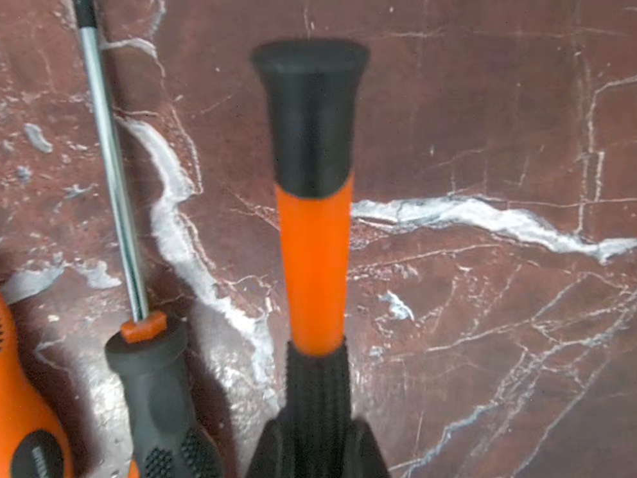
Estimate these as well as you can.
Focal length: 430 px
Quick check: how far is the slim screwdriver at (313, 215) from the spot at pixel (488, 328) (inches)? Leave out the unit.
5.4
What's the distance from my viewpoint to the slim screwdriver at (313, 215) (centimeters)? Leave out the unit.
6.2
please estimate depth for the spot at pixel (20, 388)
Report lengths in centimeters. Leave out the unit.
14.6
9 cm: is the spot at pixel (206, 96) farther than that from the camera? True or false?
True.
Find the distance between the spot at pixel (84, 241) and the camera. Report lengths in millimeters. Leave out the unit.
147
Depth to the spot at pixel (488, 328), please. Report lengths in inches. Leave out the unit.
6.9
